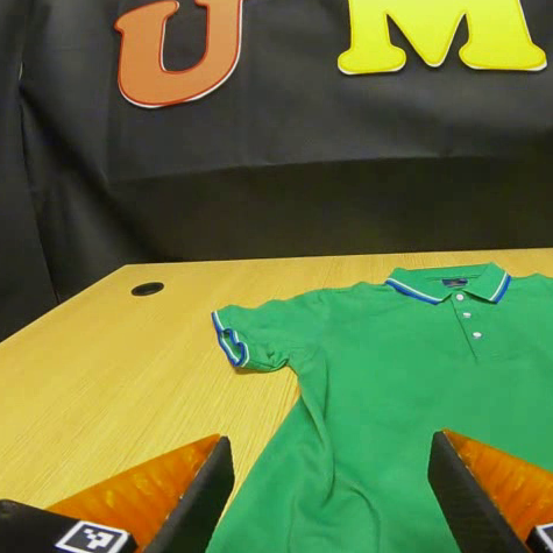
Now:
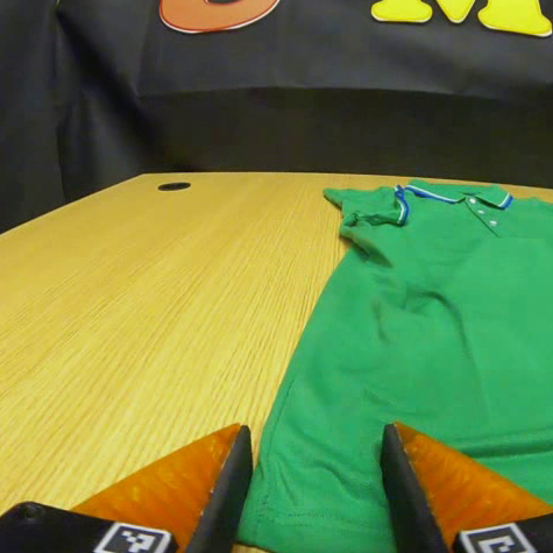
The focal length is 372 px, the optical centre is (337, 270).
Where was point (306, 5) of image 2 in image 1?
[267, 63]
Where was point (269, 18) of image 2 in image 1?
[230, 83]
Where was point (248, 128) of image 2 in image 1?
[223, 213]
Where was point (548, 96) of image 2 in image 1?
[549, 141]
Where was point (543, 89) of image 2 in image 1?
[542, 134]
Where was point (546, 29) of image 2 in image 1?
[539, 61]
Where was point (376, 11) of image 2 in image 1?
[343, 62]
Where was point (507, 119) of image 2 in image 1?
[503, 176]
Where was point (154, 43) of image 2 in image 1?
[117, 121]
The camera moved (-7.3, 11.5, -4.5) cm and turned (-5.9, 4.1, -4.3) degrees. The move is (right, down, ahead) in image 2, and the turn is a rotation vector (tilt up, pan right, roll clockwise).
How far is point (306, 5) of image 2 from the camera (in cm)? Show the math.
In image 1: (267, 63)
Lens distortion: too large to triangulate
Estimated depth: about 57.0 cm
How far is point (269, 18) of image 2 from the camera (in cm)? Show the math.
In image 1: (230, 83)
Lens distortion: too large to triangulate
Estimated depth: about 58.6 cm
